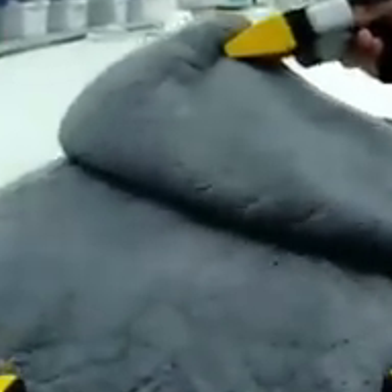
What's the distance to the grey plush towel located at (x=209, y=315) from the camera position in cm?
15.4

Between pixel (x=337, y=374) and pixel (x=184, y=166), which is further from where the shot was taken?
pixel (x=184, y=166)

Does pixel (x=195, y=282) appear closer to the camera than pixel (x=164, y=121) in this picture?
yes

What distance is there between pixel (x=266, y=349) and the grey plush towel located at (x=209, y=315) in cm?
2.7

Pixel (x=39, y=246) or pixel (x=266, y=349): which one is farther away from the camera?
pixel (x=39, y=246)

How far does the camera sit from pixel (x=237, y=303) in cm?
16.1

